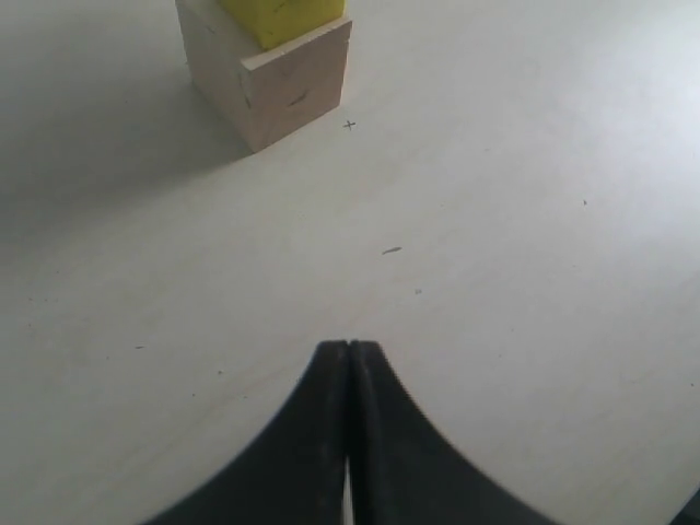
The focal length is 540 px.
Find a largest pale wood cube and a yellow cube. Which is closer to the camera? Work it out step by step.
Largest pale wood cube: pixel (270, 92), depth ≈ 33.5 cm
Yellow cube: pixel (276, 22), depth ≈ 30.3 cm
Depths: 30.3 < 33.5
Closer to the camera: yellow cube
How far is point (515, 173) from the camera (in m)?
0.39
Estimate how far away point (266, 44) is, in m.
0.31
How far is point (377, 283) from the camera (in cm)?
34.1
